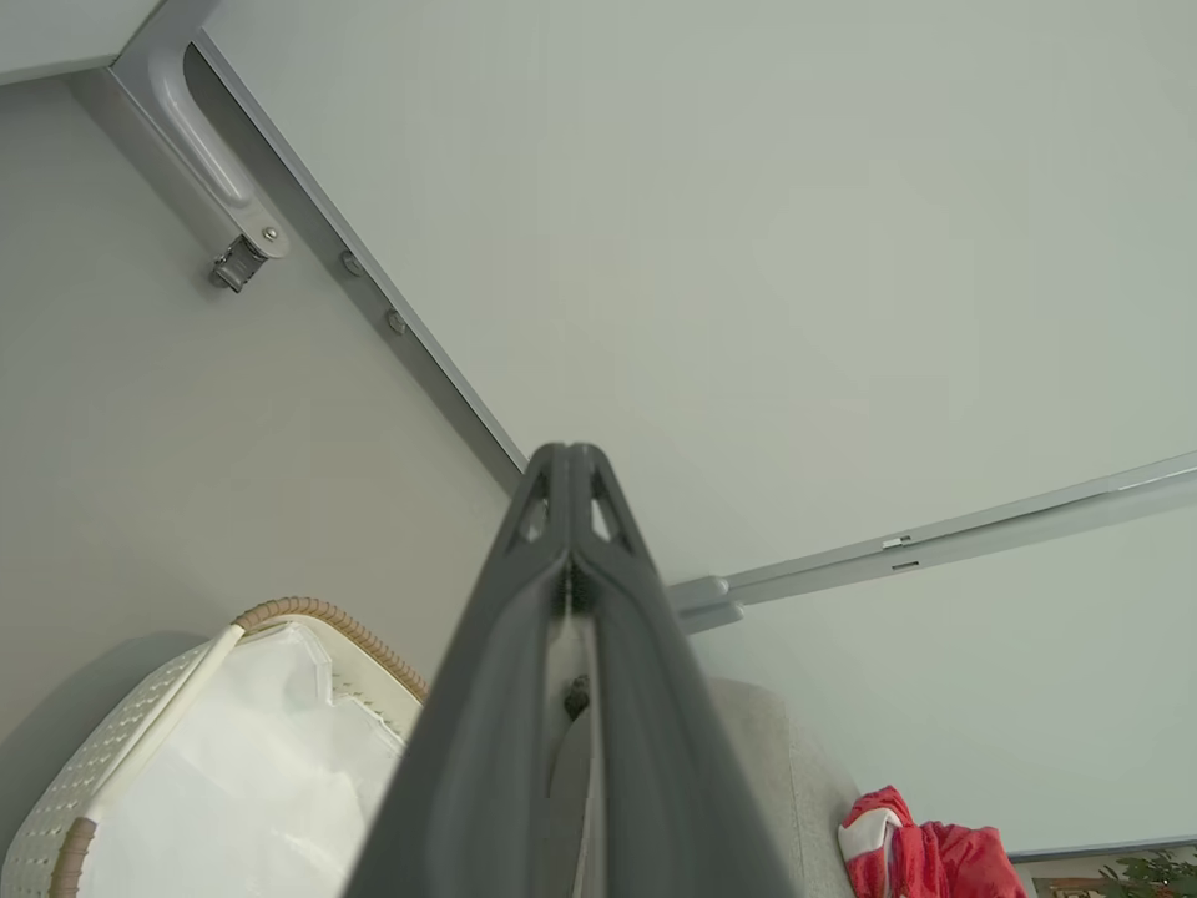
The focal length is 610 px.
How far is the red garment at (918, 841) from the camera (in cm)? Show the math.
True span ≈ 16.2 cm
Opposite edges: (839, 841), (1000, 841)
Span in the image = 1000 - 839 = 161 px
Distance from the camera = focal length * true span / span in the image = 610 * 16.2 / 161 = 61.4 cm
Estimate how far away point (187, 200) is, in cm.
63.3
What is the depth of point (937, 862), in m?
0.580
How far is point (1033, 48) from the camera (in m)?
0.515
